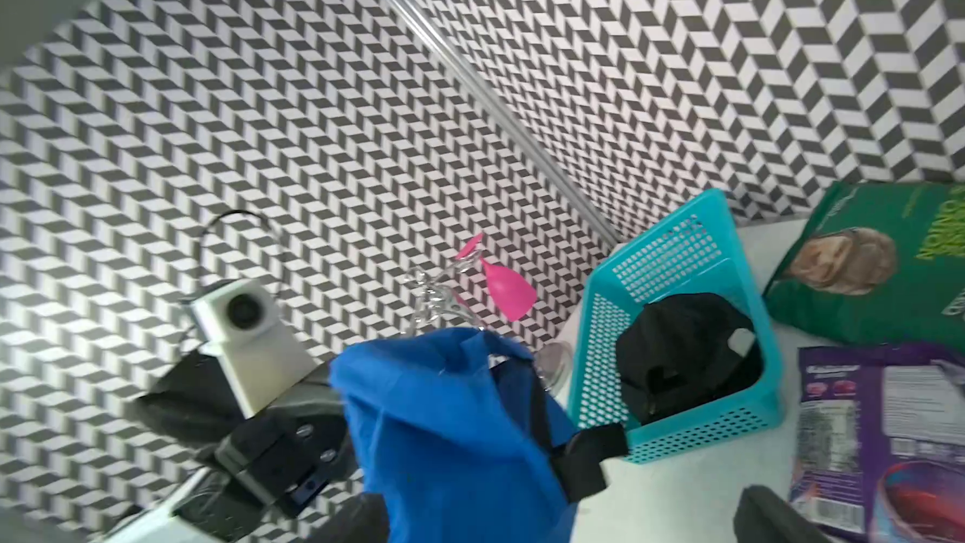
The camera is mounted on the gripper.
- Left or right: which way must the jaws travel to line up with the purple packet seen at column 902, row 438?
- right
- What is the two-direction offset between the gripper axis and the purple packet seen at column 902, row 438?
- 0.276 m right; 0.125 m down
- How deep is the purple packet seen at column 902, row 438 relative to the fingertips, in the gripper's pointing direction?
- 0.137 m
